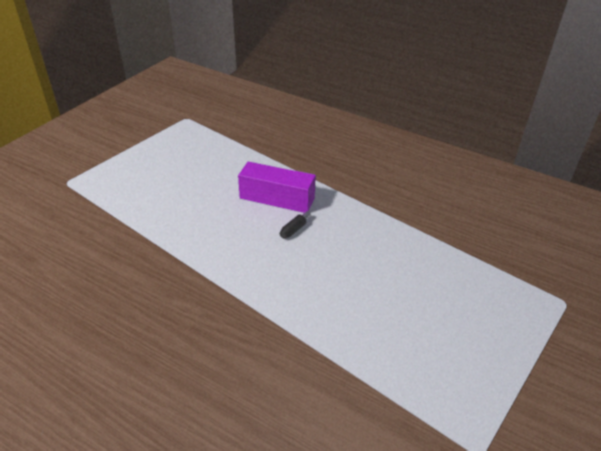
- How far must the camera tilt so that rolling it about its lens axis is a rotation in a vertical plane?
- 42 deg.
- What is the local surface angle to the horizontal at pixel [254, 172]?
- 0 deg.
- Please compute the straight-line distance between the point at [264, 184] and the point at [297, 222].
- 6cm.
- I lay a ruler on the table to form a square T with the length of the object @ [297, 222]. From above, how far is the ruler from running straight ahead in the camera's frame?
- 51 deg.
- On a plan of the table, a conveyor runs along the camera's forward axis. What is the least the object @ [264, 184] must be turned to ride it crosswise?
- 18 deg.
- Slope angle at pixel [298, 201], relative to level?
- 90 deg.
